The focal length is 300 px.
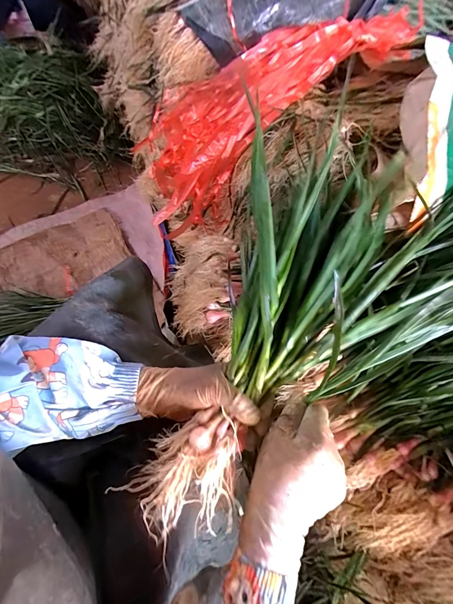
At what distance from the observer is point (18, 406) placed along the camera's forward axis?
10.75 inches

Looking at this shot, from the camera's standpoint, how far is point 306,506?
9.90 inches

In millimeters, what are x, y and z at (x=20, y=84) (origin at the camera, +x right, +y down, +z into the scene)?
(-670, -708, 961)

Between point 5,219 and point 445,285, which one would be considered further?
point 5,219

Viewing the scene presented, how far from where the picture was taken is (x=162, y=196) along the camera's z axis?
0.753 m

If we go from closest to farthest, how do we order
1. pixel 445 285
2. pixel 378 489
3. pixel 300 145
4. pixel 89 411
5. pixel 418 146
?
pixel 89 411 < pixel 445 285 < pixel 378 489 < pixel 418 146 < pixel 300 145

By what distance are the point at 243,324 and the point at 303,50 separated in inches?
17.37

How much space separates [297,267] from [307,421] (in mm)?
170

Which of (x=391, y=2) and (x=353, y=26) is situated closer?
(x=353, y=26)

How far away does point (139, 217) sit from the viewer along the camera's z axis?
1.080 m

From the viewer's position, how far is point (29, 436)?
0.282 meters

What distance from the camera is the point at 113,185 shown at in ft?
3.581

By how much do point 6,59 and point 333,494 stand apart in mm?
1423

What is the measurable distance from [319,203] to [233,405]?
0.284 m

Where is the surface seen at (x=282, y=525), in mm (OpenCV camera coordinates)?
(45, 181, 239)

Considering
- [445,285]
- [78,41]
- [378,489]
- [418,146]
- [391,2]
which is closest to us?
[445,285]

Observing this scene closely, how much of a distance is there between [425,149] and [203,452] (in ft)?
1.491

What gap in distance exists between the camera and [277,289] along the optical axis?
13.23 inches

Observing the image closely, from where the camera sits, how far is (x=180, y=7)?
53.8cm

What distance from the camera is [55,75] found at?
3.319 feet

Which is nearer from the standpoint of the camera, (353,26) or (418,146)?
(418,146)

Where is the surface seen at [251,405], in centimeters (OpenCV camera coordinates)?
(2.4, 10.0, 28.4)

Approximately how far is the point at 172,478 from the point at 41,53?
4.637ft
